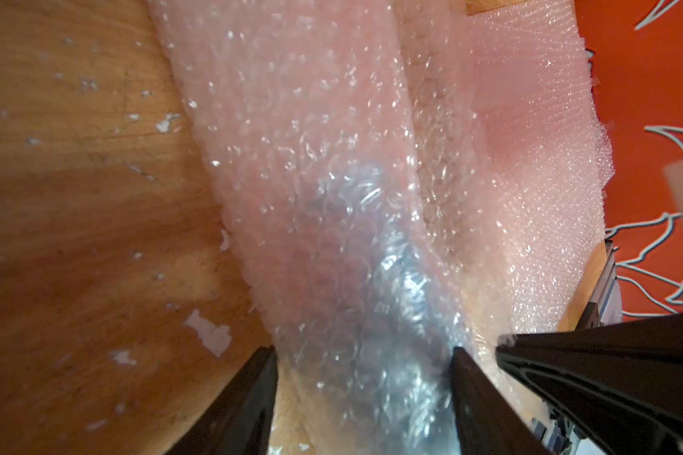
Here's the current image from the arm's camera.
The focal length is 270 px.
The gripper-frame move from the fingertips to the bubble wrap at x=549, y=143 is 21.2 centimeters right, 1.2 centimeters up and 24.2 centimeters forward.
